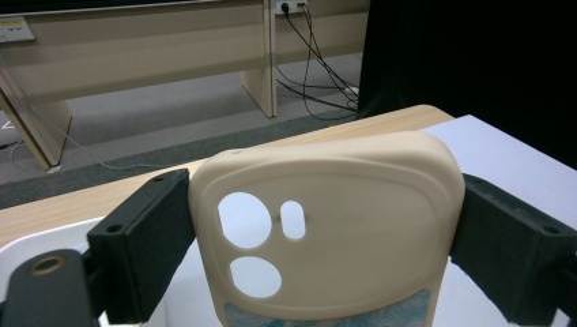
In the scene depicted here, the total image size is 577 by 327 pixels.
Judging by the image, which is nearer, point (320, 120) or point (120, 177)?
point (120, 177)

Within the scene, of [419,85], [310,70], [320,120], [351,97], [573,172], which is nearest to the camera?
[573,172]

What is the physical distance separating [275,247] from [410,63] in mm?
1412

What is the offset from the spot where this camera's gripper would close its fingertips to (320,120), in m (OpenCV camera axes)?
(0.188, -0.273, 1.695)

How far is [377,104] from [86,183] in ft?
4.80

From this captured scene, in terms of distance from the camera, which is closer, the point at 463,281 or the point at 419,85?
the point at 463,281

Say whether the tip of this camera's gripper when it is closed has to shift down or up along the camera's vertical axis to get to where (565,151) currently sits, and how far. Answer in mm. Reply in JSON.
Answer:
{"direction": "up", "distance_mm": 44}

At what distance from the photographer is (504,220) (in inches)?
2.68

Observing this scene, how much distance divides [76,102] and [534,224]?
8.347ft

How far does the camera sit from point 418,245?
0.08 m

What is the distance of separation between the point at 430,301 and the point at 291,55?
1.71m

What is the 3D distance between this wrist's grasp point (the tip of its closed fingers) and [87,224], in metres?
0.21

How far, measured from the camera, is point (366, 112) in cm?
148.1

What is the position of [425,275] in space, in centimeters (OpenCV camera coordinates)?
(4.0, 3.3, 8.6)

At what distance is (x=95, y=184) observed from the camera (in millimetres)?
1401

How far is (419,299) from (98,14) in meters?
1.57

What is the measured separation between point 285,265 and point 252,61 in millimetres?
1658

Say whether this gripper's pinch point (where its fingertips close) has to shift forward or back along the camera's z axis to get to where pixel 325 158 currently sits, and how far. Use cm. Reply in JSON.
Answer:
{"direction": "back", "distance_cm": 3.6}

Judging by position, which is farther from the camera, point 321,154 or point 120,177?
point 120,177

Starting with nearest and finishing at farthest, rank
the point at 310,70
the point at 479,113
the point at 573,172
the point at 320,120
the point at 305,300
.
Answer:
the point at 305,300 < the point at 573,172 < the point at 479,113 < the point at 320,120 < the point at 310,70

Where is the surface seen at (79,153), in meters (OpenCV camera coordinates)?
(-1.135, -0.059, 1.593)

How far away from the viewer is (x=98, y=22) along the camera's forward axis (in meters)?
1.25

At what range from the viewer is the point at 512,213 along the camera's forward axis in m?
0.07

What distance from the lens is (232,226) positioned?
1.155ft

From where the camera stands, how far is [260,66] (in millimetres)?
1658

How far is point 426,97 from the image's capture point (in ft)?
4.33

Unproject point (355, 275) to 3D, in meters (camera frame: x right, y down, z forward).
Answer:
(0.020, 0.033, 0.088)
